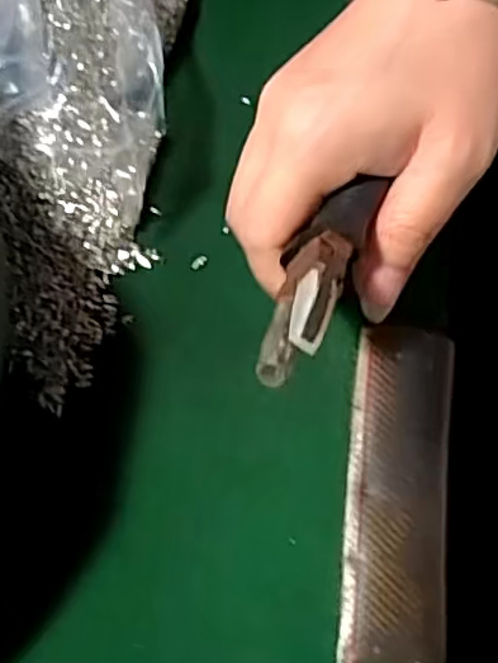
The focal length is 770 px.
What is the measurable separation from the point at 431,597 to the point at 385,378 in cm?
7.4

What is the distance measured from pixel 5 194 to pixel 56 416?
0.093m

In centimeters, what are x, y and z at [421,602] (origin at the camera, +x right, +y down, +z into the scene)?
(5.5, 8.8, 28.6)

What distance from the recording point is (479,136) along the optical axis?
0.222 metres

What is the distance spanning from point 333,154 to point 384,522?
13.9cm

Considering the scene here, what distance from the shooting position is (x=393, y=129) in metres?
0.217

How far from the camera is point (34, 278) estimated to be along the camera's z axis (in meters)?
0.302

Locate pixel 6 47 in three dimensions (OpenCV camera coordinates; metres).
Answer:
(-0.103, -0.122, 0.306)

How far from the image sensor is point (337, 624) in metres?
0.284

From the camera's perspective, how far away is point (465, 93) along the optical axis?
21.7 centimetres

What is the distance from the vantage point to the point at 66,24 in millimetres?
312

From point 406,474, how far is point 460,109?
0.136 m

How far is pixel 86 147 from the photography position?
0.311 meters

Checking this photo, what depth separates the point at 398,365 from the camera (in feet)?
0.999

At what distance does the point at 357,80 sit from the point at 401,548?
163 mm

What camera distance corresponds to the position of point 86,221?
306 millimetres

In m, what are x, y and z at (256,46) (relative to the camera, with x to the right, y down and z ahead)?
(0.004, -0.153, 0.398)
